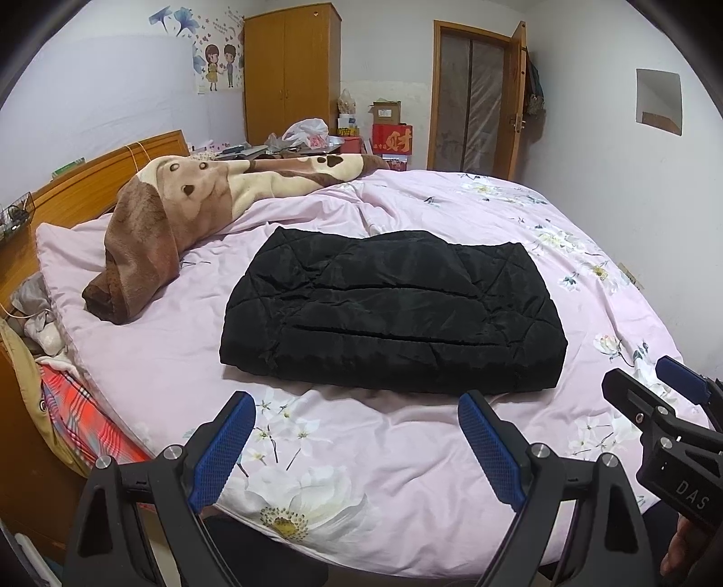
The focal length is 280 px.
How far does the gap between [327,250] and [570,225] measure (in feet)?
2.941

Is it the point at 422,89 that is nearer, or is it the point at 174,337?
the point at 174,337

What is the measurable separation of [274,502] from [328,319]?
0.765 feet

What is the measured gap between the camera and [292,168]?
99.0 centimetres

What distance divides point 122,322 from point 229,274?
0.291m

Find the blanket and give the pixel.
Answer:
(149, 235)

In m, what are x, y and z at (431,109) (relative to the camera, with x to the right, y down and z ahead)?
(0.733, -2.107, 2.188)

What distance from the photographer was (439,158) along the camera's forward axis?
8.944 feet

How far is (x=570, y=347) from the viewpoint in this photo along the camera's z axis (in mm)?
409

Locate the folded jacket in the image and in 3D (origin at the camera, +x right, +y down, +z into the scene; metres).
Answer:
[389,312], at (0.038, -0.005, 0.362)

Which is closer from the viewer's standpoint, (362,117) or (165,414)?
(165,414)

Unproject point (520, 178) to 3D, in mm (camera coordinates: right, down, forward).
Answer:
(1691, -1451, 2307)

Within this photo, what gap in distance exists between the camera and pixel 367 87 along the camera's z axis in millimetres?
2100

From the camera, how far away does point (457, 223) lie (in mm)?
777

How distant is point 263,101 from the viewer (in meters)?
1.856

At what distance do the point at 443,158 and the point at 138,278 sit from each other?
3191mm

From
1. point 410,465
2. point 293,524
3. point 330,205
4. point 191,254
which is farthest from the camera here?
point 330,205

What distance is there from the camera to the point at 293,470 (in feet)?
0.871

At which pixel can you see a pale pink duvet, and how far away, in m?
(407,452), 0.299 m

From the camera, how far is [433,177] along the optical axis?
3.874 ft
